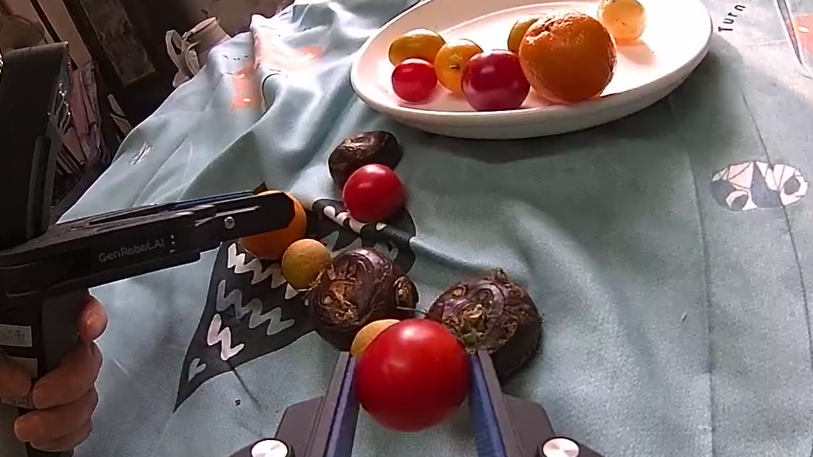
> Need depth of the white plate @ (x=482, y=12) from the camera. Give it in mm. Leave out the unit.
362
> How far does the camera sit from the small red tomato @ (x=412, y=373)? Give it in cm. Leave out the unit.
10.9
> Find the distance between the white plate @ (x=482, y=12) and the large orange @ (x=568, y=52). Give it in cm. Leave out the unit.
22.3
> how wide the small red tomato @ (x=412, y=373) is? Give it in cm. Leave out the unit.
2.9
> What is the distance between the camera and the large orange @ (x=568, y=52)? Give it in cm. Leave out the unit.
17.7
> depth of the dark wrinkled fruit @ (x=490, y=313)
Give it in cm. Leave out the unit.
15.3
